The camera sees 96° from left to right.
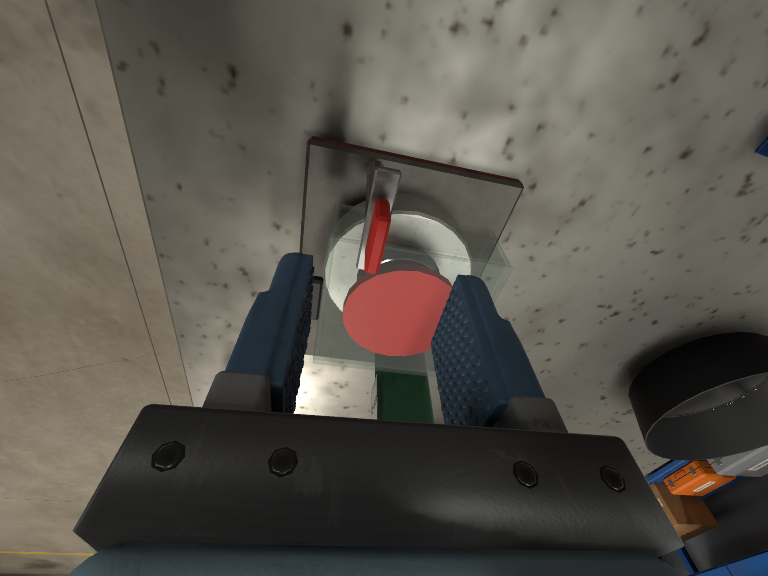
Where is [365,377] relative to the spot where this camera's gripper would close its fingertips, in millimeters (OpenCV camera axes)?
(-23, 115, 334)

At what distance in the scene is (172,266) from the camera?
344 millimetres

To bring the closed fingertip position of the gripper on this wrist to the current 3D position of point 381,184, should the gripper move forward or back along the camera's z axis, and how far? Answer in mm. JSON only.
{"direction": "forward", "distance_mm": 52}

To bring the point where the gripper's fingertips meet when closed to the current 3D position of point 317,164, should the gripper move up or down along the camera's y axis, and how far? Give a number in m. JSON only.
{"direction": "up", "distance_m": 0.103}

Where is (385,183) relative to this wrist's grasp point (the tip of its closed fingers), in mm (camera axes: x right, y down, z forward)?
(3, -62, 52)

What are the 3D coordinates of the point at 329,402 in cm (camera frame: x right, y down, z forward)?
(-8.0, 16.7, 50.1)

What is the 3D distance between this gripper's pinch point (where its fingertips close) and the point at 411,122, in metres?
0.190

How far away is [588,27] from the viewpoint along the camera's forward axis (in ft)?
0.754

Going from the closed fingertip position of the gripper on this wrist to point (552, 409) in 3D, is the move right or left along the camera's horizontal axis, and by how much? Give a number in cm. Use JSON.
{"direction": "right", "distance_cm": 4.2}

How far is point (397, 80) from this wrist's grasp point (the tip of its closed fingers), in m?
0.194

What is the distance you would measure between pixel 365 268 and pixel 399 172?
0.054 metres

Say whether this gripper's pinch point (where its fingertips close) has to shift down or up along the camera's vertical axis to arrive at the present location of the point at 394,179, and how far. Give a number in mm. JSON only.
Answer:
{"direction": "up", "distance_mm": 64}

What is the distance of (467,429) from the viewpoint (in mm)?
68

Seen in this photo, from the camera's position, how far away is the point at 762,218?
325 millimetres

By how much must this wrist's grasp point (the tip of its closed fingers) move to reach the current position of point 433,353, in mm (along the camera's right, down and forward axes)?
(22, 20, 7)

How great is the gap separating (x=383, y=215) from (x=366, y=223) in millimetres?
28

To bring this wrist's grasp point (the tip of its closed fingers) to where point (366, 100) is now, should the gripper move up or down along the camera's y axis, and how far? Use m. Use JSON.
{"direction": "up", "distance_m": 0.145}

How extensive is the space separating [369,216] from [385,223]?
27 millimetres

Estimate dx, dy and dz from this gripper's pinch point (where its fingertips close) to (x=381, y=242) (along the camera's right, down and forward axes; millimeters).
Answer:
(1, -30, 47)

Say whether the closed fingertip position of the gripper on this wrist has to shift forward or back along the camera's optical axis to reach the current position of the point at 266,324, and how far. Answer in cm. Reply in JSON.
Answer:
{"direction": "back", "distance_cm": 4.4}
